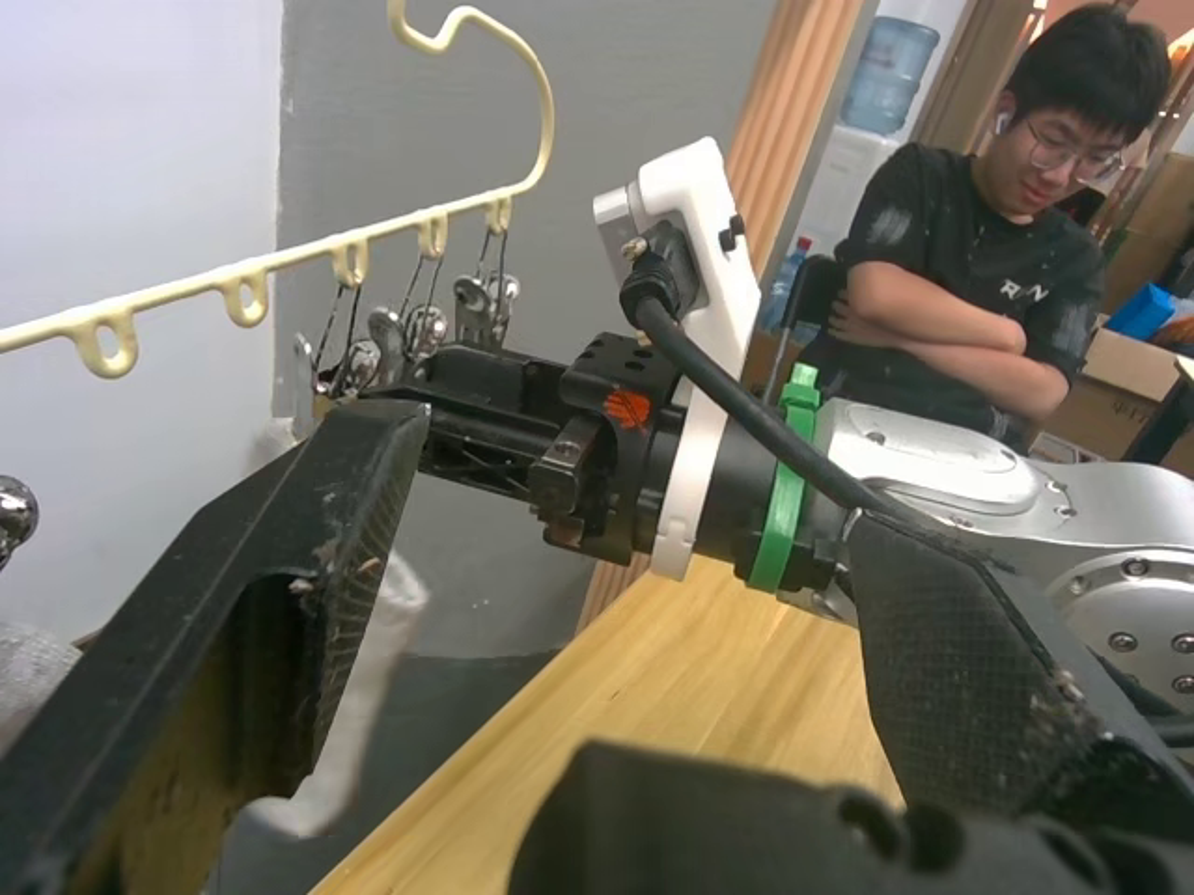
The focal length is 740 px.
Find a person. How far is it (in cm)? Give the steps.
Pixel: (980, 243)
Edges: (875, 171), (1094, 239)
Size in pixels = sqrt((1094 - 875)^2 + (239 - 171)^2) = 229 px
Real size: about 33.2 cm
Distance = focal length * real size / size in pixels = 740 * 33.2 / 229 = 107.3 cm
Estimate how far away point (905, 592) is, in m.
0.088
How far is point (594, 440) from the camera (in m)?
0.191
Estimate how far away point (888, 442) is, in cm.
20.8
